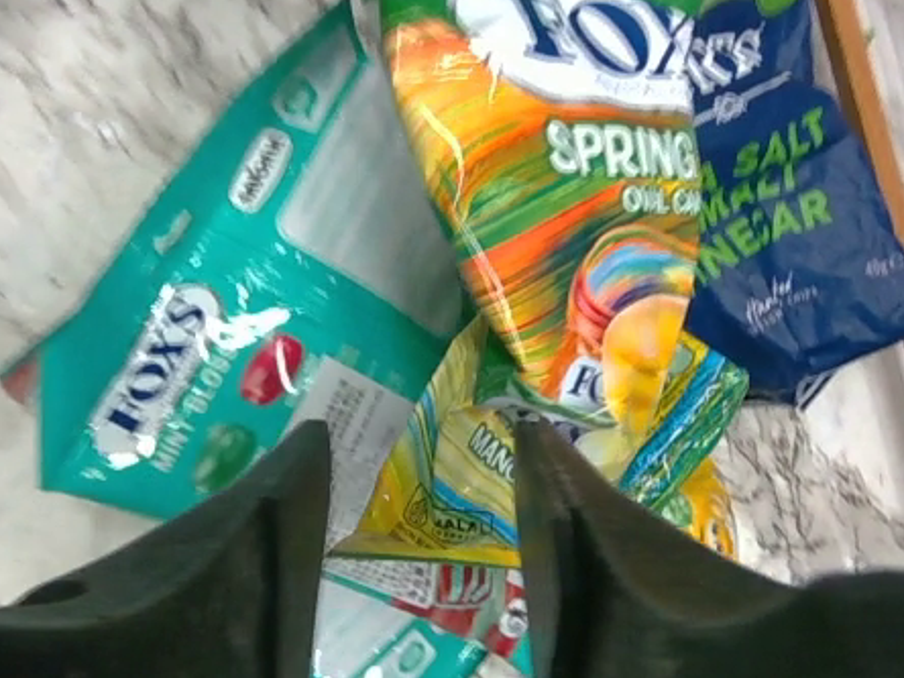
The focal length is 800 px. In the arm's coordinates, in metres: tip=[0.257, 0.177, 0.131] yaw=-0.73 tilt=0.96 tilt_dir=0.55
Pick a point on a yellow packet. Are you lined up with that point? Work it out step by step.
Yellow packet: at (461, 481)
Going straight down, the gripper lands at: (411, 431)
Gap right in the image ≈ 0.010 m
Gap up in the image ≈ -0.010 m
Image right, in the arm's axes = (cos(yaw), sin(yaw)) = (cos(-0.73), sin(-0.73)) = (0.745, -0.667)
Image up, in the arm's axes = (-sin(yaw), cos(yaw)) = (0.667, 0.745)
Move = gap right · image right + gap up · image up = 0.010 · (0.745, -0.667) + (-0.010) · (0.667, 0.745) = (0.001, -0.014) m
New position = tip + move = (0.257, 0.177) + (0.001, -0.014) = (0.258, 0.163) m
Distance to move = √(0.001² + (-0.014)²) = 0.014 m
Lined up (within 0.02 m)? 0.014 < 0.02, so yes
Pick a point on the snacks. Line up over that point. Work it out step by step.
Snacks: at (558, 210)
Going straight down, the gripper lands at: (411, 431)
Gap right in the image ≈ 0.026 m
Gap up in the image ≈ 0.042 m
Image right, in the arm's axes = (cos(yaw), sin(yaw)) = (cos(-0.73), sin(-0.73)) = (0.745, -0.667)
Image up, in the arm's axes = (-sin(yaw), cos(yaw)) = (0.667, 0.745)
Move = gap right · image right + gap up · image up = 0.026 · (0.745, -0.667) + 0.042 · (0.667, 0.745) = (0.047, 0.014) m
New position = tip + move = (0.257, 0.177) + (0.047, 0.014) = (0.304, 0.191) m
Distance to move = √(0.047² + 0.014²) = 0.049 m
Lined up before moving (within 0.02 m)? 0.049 ≥ 0.02, so no
